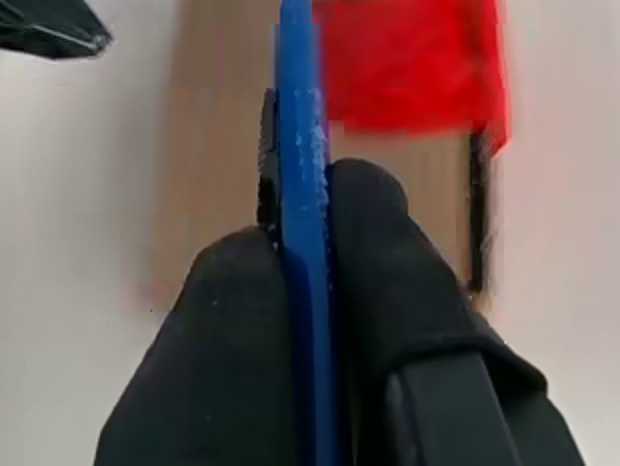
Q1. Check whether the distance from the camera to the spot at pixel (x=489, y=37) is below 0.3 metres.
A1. yes

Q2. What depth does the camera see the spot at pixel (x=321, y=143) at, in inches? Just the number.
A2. 3.6

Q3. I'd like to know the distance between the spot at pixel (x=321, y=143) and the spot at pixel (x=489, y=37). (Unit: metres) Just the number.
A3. 0.130

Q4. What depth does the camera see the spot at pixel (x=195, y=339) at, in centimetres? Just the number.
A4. 6.5

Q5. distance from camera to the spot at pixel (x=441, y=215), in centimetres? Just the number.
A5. 19.7

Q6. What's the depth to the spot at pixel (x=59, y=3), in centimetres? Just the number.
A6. 22.1

